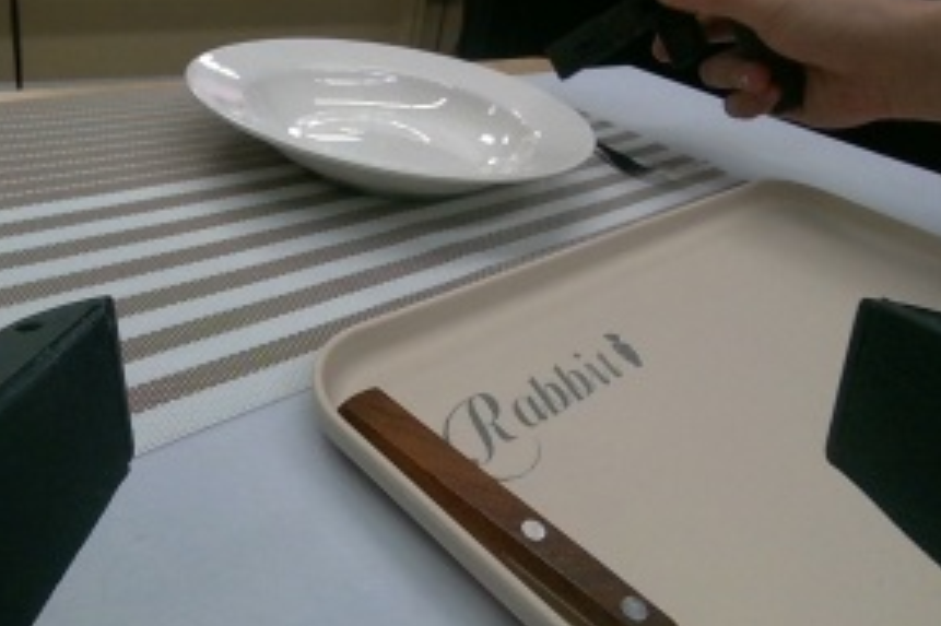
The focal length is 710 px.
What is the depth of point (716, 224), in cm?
38.4
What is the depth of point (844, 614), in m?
0.177
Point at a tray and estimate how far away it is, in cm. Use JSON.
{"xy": [670, 467], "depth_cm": 21.4}
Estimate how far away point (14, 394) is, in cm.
6.8
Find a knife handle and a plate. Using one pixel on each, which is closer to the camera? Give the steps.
Knife handle: pixel (575, 581), depth ≈ 15.8 cm
Plate: pixel (395, 119), depth ≈ 43.0 cm
Depths: 15.8 < 43.0
Answer: knife handle
